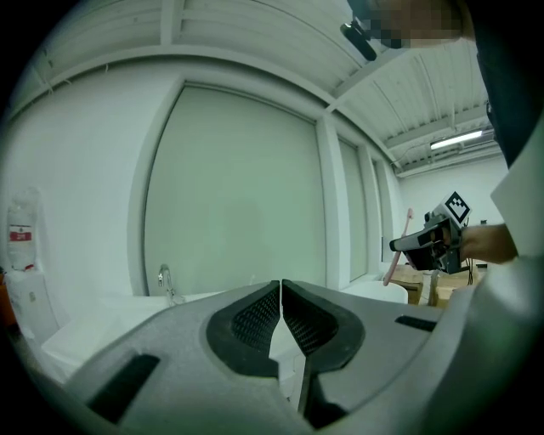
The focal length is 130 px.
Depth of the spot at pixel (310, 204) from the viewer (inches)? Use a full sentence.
From the lens, the spot at pixel (310, 204) is about 48.1 in away.
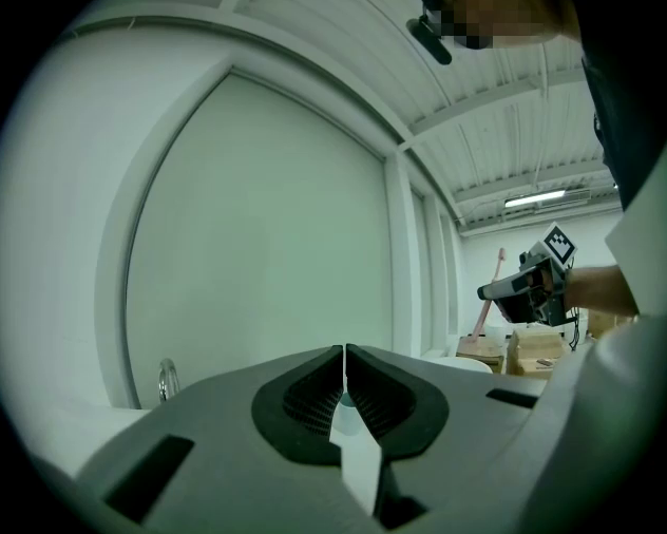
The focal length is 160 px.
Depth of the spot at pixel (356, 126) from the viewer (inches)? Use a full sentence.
From the lens, the spot at pixel (356, 126) is about 43.2 in away.
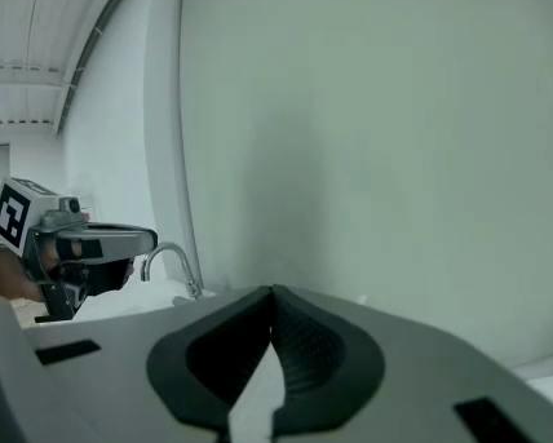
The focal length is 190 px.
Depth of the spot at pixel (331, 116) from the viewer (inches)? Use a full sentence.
From the lens, the spot at pixel (331, 116) is about 17.6 in away.
